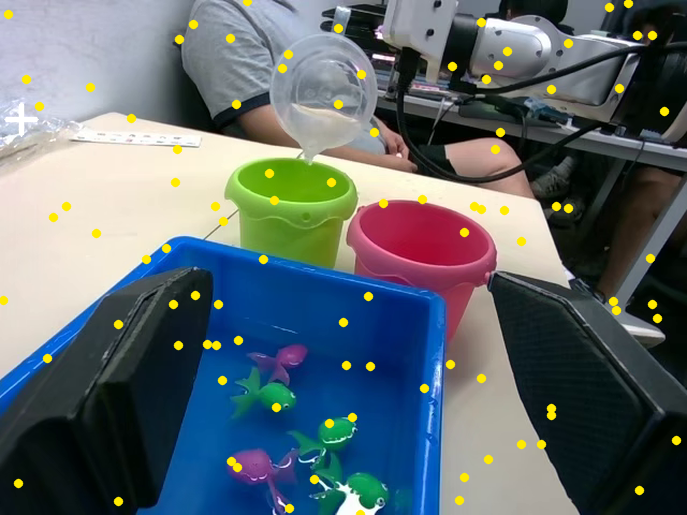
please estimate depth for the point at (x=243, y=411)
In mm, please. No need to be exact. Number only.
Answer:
266
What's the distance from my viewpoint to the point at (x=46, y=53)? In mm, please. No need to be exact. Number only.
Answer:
685
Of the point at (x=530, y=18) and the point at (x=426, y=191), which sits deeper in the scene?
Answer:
point at (x=426, y=191)
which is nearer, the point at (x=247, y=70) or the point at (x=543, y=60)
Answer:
point at (x=543, y=60)
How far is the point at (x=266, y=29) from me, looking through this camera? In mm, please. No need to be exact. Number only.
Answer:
913
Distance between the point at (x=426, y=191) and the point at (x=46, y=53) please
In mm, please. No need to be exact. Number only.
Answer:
660
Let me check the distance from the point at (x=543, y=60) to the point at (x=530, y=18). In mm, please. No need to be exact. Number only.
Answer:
36
